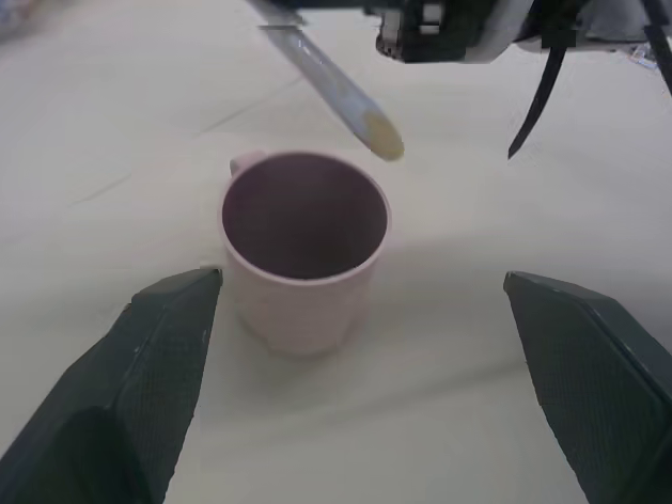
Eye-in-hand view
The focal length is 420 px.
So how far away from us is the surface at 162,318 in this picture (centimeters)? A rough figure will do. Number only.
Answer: 7
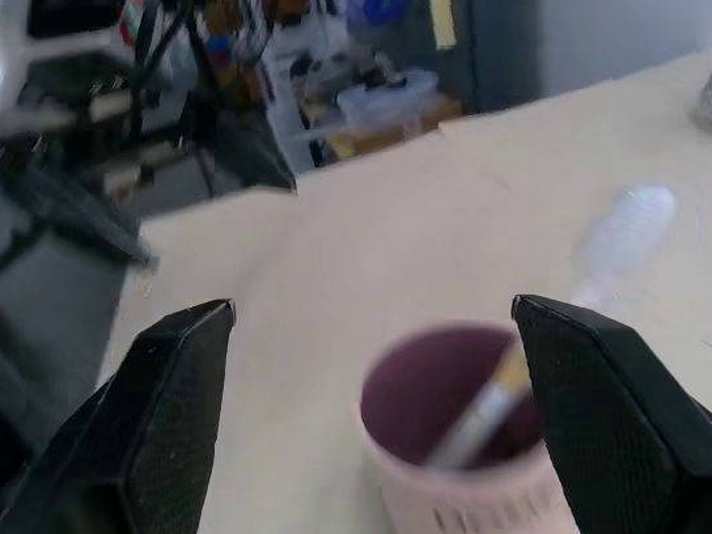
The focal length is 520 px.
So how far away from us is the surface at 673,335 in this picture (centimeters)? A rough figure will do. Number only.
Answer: 33
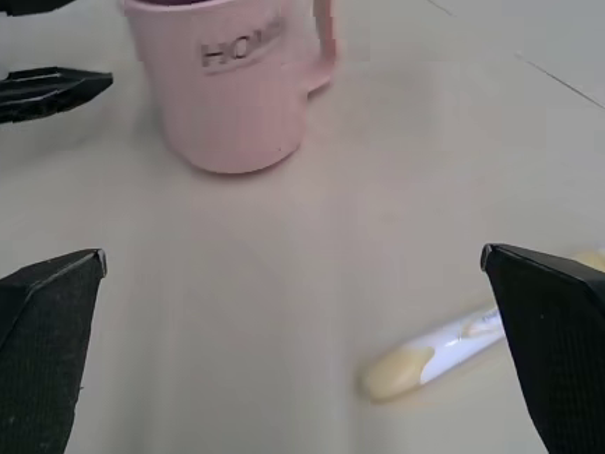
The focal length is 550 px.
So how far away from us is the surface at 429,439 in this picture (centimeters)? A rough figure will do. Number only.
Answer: 20
